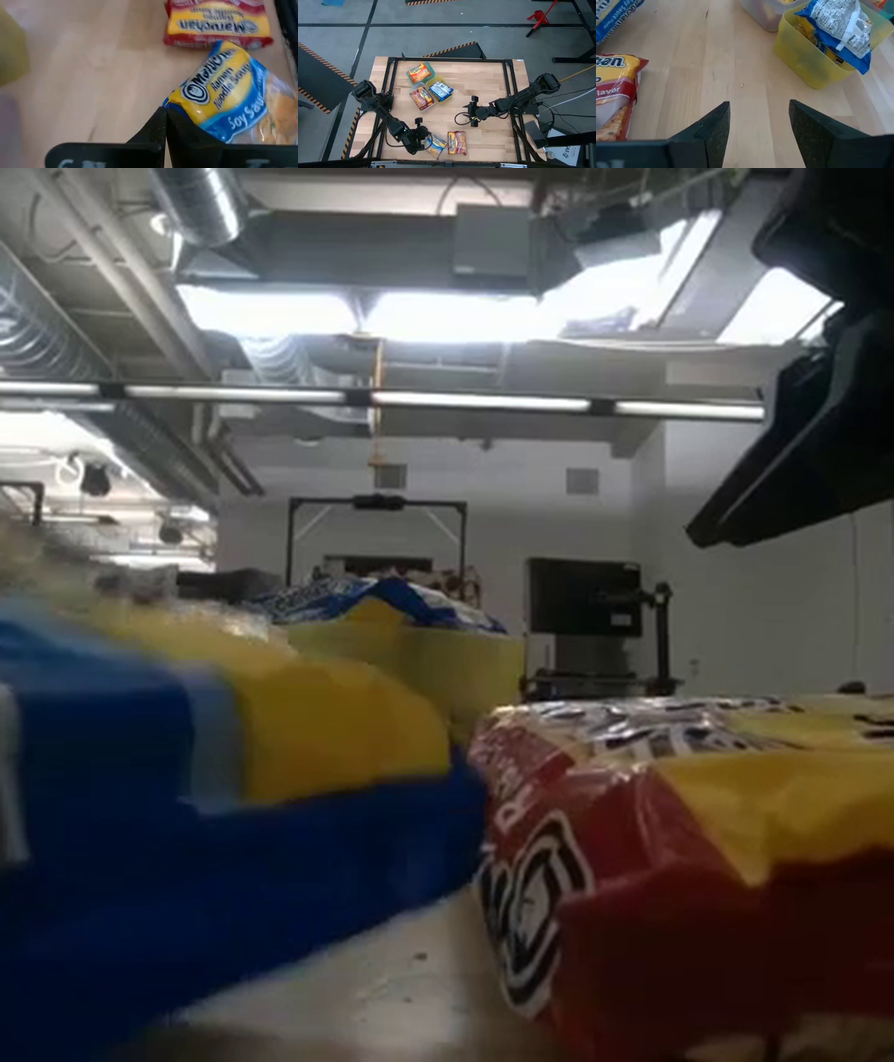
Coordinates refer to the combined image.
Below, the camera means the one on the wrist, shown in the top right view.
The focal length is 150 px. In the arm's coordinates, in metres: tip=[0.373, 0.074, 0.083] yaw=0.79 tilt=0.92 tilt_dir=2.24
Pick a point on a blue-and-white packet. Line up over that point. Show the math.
Blue-and-white packet: pixel (843, 23)
Spot straight below the gripper: (741, 138)
Gap right in the image ≈ 0.117 m
Gap up in the image ≈ 0.125 m
Image right, in the arm's axes = (cos(yaw), sin(yaw)) = (cos(0.79), sin(0.79)) = (0.704, 0.710)
Image up, in the arm's axes = (-sin(yaw), cos(yaw)) = (-0.710, 0.704)
Move = gap right × image right + gap up × image up = 0.117 × (0.704, 0.710) + 0.125 × (-0.710, 0.704) = (-0.006, 0.171) m
New position = tip + move = (0.373, 0.074) + (-0.006, 0.171) = (0.367, 0.245) m
Distance to move = √((-0.006)² + 0.171²) = 0.171 m
Lined up before the move (within 0.02 m)? 0.171 ≥ 0.02, so no
